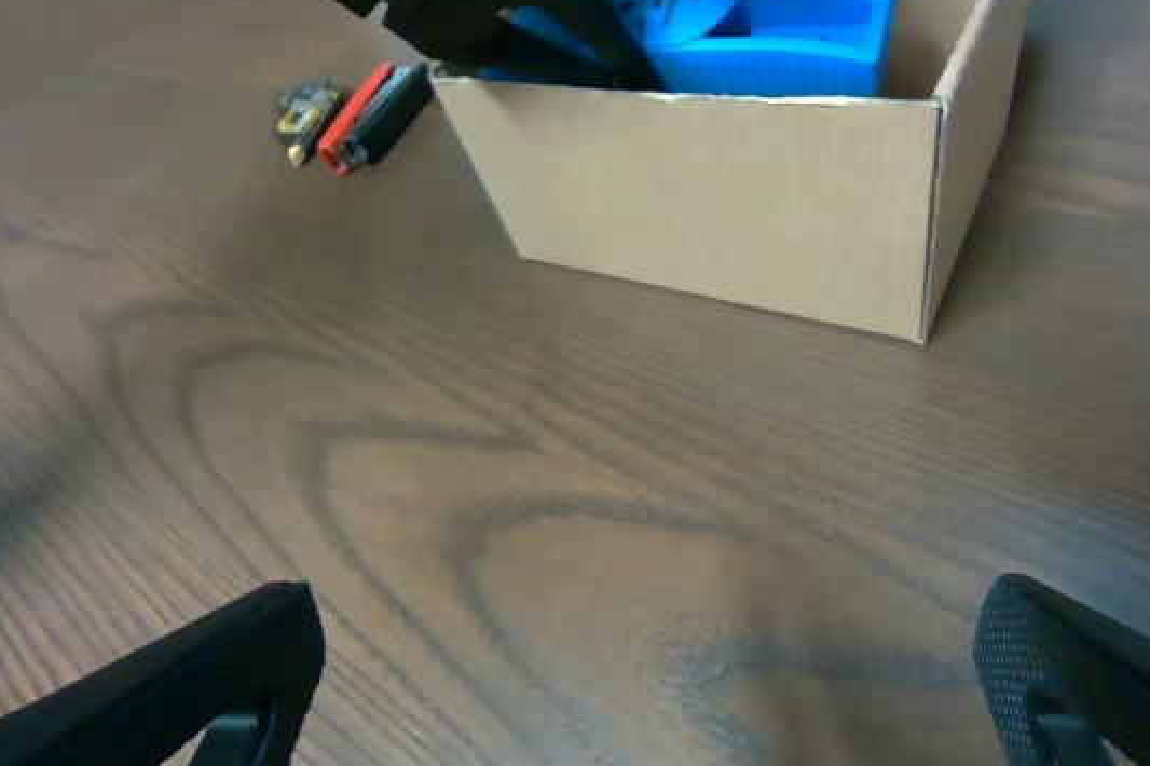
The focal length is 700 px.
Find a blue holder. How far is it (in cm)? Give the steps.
Pixel: (736, 42)
Opposite edges: (639, 43), (887, 43)
Span in the image = 887 − 639 = 248 px
True span ≈ 7.6 cm
Distance = focal length × true span ÷ span in the image = 700 × 7.6 ÷ 248 = 21.5 cm
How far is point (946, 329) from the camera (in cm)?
25.8
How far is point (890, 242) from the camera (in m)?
0.224
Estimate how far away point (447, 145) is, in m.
0.433
